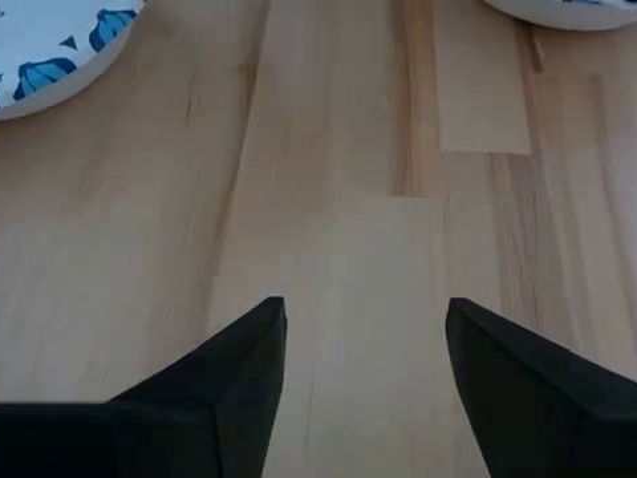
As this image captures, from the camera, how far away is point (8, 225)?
0.20 meters

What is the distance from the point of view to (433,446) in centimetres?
14.6

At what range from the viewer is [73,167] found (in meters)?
0.21

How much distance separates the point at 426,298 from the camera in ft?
0.56

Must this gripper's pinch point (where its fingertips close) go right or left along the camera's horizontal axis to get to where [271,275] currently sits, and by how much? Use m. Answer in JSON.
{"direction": "left", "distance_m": 0.032}

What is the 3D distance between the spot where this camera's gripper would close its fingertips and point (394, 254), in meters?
0.07

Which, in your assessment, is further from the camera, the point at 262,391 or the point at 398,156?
the point at 398,156

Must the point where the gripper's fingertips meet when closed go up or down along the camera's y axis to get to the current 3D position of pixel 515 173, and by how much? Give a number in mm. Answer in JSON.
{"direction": "up", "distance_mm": 48}

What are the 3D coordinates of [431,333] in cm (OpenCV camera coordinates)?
(4.3, 3.6, 16.3)

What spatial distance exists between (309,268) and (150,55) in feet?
0.51

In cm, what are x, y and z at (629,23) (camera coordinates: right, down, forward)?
(16.7, -11.6, 22.7)

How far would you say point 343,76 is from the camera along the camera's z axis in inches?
8.76

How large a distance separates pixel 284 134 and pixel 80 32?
9.5cm

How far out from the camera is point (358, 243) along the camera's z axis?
0.18m

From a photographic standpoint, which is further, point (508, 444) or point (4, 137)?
point (4, 137)

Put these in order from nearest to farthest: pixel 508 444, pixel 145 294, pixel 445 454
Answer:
pixel 508 444 → pixel 445 454 → pixel 145 294

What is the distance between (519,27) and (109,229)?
23.3cm

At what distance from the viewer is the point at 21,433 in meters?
0.04

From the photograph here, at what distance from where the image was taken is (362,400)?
15.4 centimetres

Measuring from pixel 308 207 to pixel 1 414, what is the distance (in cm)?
15.9

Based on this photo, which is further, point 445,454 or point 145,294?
point 145,294

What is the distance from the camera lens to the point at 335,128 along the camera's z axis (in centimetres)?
20.8

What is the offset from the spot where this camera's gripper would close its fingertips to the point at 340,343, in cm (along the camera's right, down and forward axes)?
(-0.4, 2.1, 5.5)

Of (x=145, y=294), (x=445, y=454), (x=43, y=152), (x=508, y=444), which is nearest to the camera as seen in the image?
(x=508, y=444)

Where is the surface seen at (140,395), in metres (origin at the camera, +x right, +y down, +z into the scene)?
(-0.025, 0.022, 0.060)

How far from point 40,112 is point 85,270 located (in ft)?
0.33

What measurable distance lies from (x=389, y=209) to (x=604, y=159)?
3.98 inches
